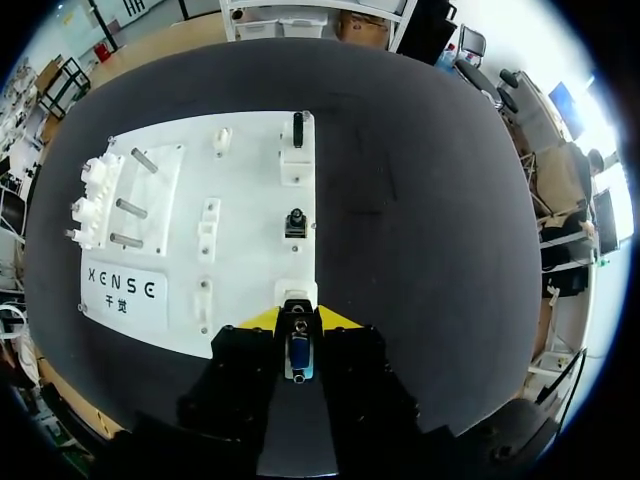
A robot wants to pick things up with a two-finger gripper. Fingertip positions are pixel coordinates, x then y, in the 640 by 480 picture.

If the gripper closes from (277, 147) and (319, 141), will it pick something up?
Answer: Yes

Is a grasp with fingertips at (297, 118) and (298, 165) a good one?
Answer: Yes

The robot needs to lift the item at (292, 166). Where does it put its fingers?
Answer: [[270, 142], [323, 147]]

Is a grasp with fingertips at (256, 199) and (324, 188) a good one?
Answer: No

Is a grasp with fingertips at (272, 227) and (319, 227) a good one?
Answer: Yes

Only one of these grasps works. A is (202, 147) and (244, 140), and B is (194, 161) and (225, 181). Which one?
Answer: A

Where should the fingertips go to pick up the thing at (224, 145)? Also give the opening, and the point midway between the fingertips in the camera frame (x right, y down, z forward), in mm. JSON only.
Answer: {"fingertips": [[207, 144], [238, 139]], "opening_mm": 35, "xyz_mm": [-87, -94, 189]}

